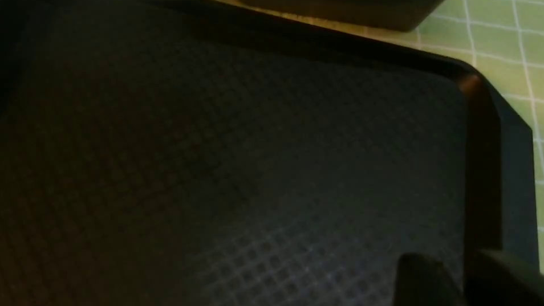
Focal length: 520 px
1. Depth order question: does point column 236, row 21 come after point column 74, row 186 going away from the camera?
Yes
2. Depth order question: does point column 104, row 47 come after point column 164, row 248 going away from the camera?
Yes
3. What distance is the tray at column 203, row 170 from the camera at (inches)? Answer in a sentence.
From the lens, the tray at column 203, row 170 is about 14.5 inches away.
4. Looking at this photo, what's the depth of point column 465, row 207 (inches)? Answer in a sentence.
The image puts point column 465, row 207 at a depth of 14.9 inches.
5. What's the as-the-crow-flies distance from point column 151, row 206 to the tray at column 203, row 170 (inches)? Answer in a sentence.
Measured point to point, point column 151, row 206 and the tray at column 203, row 170 are 1.7 inches apart.
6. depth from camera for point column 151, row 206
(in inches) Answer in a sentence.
From the viewpoint of this photo, point column 151, row 206 is 13.8 inches away.
